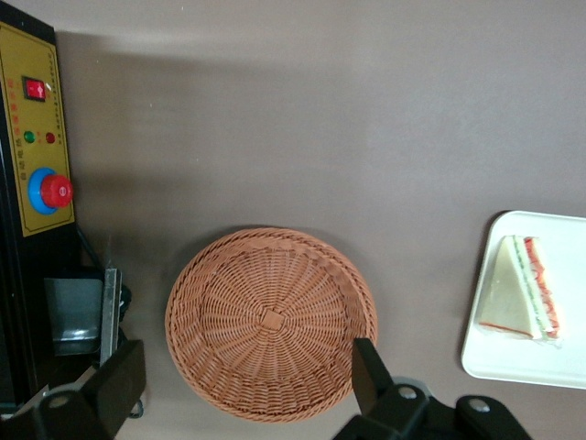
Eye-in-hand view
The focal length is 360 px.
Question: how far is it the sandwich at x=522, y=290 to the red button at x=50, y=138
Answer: 0.633 m

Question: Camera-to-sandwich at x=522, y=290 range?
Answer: 0.458 m

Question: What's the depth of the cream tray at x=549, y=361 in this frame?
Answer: 0.551 m

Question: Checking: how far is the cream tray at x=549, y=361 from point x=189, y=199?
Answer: 0.603 m

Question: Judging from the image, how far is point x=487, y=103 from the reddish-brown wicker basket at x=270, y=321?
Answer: 0.428 m

